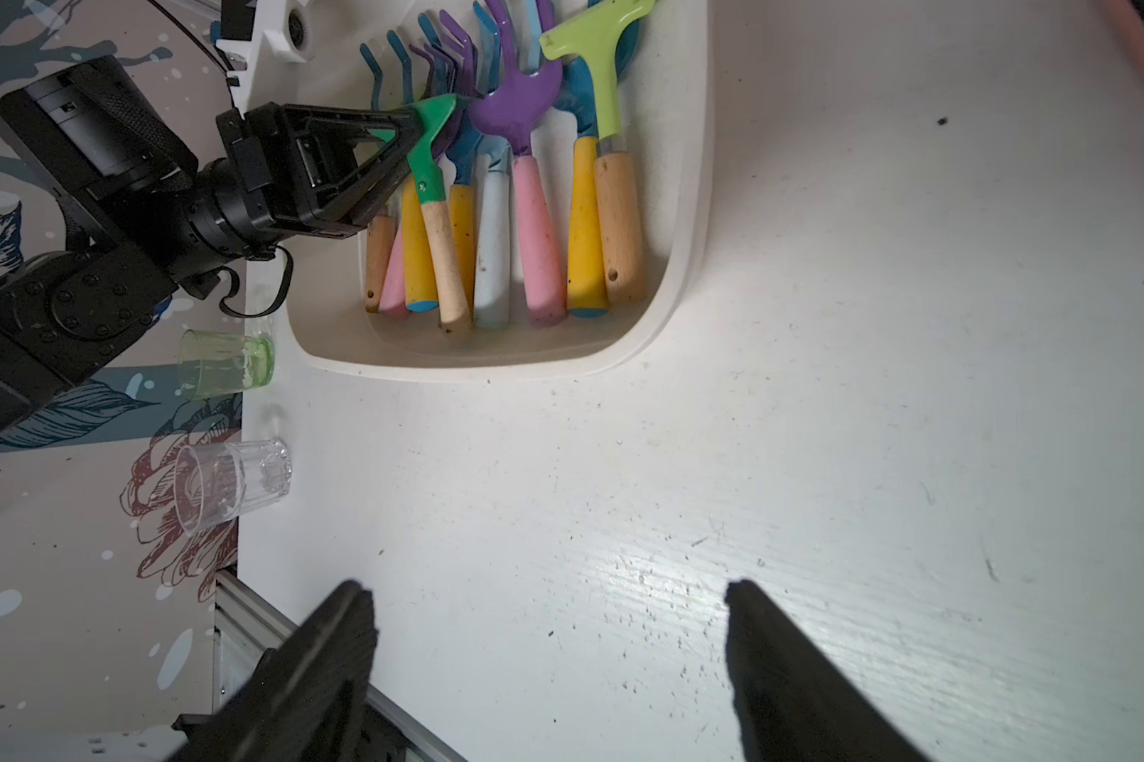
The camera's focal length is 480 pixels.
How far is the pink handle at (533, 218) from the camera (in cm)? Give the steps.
True size ≈ 10.5 cm
Endpoints: (524, 156), (551, 325)
Apparent size = sqrt((551 - 524)^2 + (325 - 156)^2) = 171 px
Distance from the camera = focal length * true size / apparent size = 480 * 10.5 / 171 = 29.5 cm
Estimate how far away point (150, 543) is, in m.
0.603
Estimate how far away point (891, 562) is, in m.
0.214
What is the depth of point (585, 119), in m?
0.306
